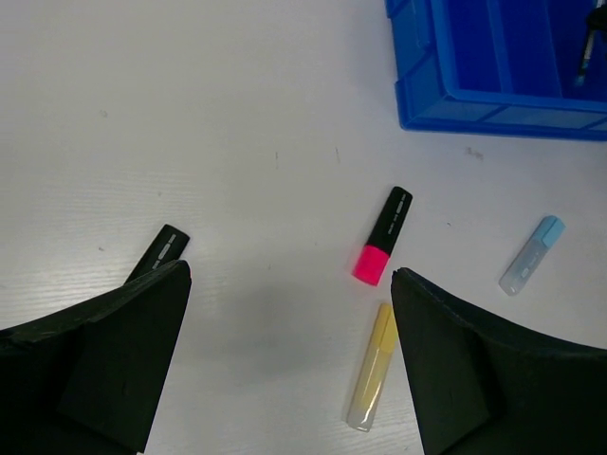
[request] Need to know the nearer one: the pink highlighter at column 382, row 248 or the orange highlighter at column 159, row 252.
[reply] The orange highlighter.
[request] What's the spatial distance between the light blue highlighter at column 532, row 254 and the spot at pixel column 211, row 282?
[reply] About 14.1 inches.
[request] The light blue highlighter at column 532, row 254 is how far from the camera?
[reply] About 16.7 inches.
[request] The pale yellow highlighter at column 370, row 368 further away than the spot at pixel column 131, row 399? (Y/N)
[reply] Y.
